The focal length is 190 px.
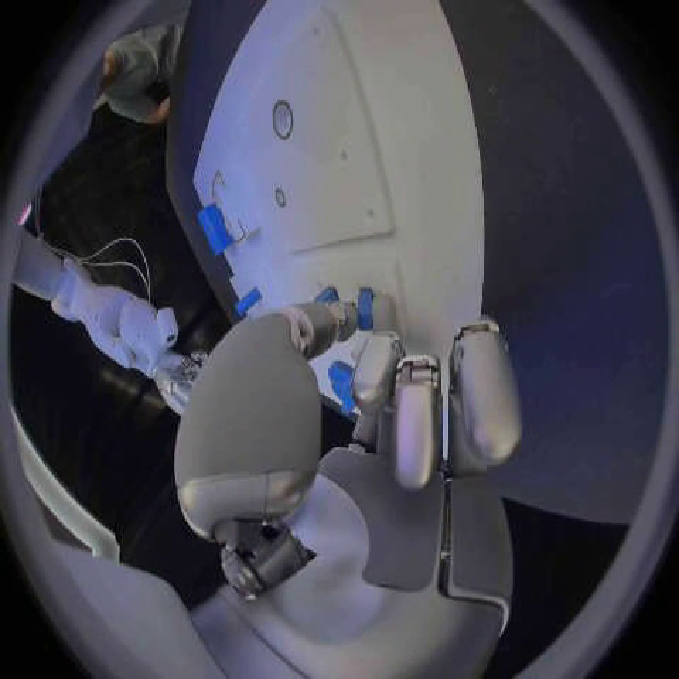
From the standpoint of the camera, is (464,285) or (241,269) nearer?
(464,285)

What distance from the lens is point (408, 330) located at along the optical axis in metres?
0.14

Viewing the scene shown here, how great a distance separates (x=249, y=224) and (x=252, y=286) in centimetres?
12.0

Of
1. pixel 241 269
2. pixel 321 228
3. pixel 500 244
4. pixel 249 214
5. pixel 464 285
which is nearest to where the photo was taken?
pixel 500 244

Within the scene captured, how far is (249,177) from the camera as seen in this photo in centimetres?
14.7

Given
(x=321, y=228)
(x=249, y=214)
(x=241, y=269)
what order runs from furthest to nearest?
(x=241, y=269), (x=249, y=214), (x=321, y=228)

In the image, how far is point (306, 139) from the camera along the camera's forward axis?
96mm

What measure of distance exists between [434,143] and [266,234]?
172 millimetres

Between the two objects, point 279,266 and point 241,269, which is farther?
point 241,269

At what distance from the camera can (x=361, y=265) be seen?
135 mm

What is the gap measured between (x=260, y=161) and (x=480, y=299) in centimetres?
18.3

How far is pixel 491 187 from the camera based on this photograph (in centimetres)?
6.2

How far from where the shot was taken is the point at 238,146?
5.14 inches

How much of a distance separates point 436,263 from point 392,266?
2.9 cm

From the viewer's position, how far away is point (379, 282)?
5.23 inches

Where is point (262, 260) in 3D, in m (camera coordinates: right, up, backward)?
(-0.100, 0.079, -0.223)

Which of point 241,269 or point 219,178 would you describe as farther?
point 241,269

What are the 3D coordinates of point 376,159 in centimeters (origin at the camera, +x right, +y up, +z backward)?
(1.8, 7.7, -8.4)

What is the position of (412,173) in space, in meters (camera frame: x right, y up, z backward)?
(0.036, 0.069, -0.081)

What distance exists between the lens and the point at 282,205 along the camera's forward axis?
0.14m

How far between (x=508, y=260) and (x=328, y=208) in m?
0.11

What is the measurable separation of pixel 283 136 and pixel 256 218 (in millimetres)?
94

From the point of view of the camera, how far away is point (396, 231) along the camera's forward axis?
106 mm
